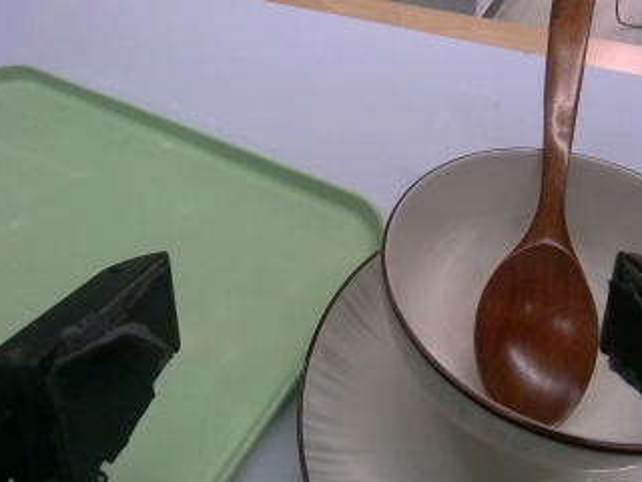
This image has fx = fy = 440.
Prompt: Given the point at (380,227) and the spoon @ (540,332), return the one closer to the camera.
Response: the spoon @ (540,332)

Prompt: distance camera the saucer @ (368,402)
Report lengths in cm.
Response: about 17.1 cm

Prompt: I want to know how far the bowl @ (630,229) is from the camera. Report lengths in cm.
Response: about 15.9 cm

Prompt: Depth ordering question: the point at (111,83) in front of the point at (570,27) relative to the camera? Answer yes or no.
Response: no

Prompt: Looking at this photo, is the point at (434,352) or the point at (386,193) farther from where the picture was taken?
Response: the point at (386,193)

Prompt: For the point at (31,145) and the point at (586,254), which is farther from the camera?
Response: the point at (31,145)

